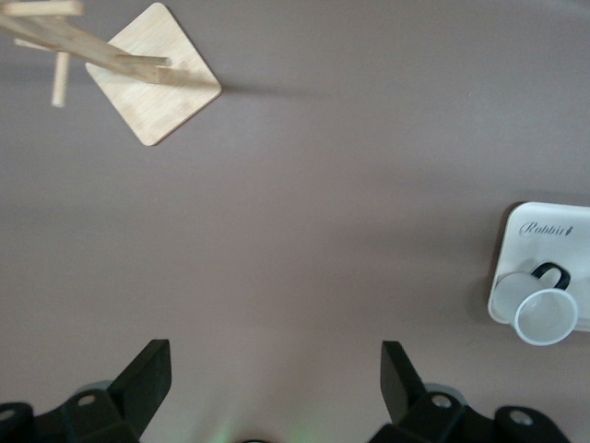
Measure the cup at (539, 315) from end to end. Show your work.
Actual size ≈ 11.4 cm
Endpoints: (526, 273), (549, 344)
Size in the image = sqrt((549 - 526)^2 + (344 - 273)^2) = 75 px
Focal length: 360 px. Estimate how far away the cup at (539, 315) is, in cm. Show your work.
Depth = focal length * actual size / size in the image = 360 * 11.4 / 75 = 54.7 cm
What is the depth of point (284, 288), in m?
0.648
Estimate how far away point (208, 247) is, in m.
0.634
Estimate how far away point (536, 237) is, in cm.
60.9
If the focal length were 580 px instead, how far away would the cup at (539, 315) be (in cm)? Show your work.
Depth = focal length * actual size / size in the image = 580 * 11.4 / 75 = 88.2 cm
